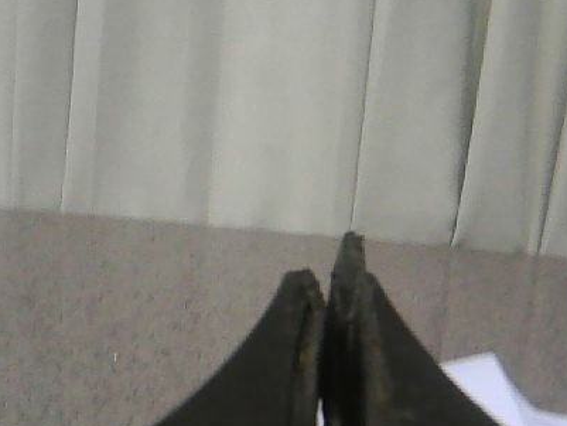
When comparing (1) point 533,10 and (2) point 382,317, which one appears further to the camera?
(1) point 533,10

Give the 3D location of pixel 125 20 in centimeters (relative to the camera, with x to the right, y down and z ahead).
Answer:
(-16.6, -20.2, 73.3)

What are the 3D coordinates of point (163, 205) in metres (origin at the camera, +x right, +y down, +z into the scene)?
(-0.134, -0.009, 0.792)

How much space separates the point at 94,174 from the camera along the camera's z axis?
0.782 m

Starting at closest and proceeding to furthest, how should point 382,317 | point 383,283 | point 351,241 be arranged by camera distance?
point 382,317 < point 351,241 < point 383,283

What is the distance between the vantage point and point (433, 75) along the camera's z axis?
736 millimetres

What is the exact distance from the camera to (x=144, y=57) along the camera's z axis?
29.28 inches

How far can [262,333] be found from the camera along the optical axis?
101mm

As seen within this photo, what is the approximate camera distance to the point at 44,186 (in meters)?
0.786

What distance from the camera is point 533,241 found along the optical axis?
0.789m

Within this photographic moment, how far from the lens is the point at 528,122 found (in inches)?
29.36

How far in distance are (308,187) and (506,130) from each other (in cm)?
22.8

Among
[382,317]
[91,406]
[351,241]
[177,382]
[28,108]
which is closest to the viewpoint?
[382,317]

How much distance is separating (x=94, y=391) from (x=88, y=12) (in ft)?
1.453

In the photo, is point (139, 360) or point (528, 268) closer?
point (139, 360)

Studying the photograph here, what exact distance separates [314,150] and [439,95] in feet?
0.491

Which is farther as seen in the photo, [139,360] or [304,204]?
[304,204]

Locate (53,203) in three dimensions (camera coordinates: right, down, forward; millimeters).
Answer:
(-253, -12, 792)

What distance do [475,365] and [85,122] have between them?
1.767ft

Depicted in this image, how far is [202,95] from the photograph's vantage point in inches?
29.71

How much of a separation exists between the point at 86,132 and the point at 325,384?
27.49 inches

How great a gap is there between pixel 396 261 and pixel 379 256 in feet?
0.061

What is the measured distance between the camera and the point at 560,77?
74.0 centimetres
